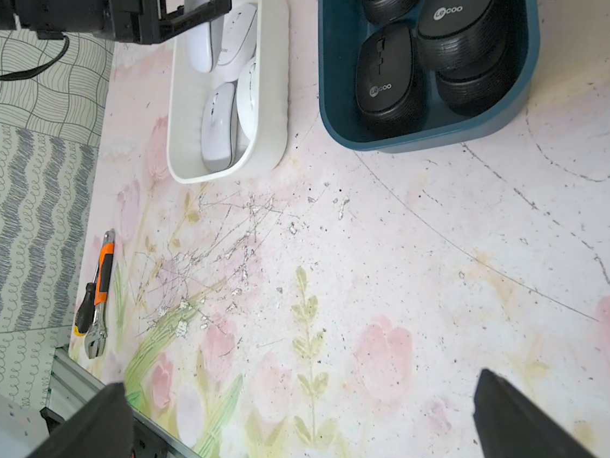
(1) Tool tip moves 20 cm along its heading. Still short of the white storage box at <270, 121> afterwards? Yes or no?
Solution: yes
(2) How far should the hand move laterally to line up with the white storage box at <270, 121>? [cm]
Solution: Around 3.5 cm to the left.
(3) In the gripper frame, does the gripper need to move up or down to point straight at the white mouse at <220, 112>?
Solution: To aim directly at the white mouse at <220, 112>, the end effector must shift, in its own frame, down.
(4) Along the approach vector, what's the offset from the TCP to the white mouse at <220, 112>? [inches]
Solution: Still 15.7 in.
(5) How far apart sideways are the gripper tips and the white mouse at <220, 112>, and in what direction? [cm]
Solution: Roughly 10.5 cm to the left for the white mouse at <220, 112>.
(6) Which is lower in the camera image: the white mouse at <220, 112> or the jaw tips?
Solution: In the camera image, the jaw tips appear lower than the white mouse at <220, 112>.
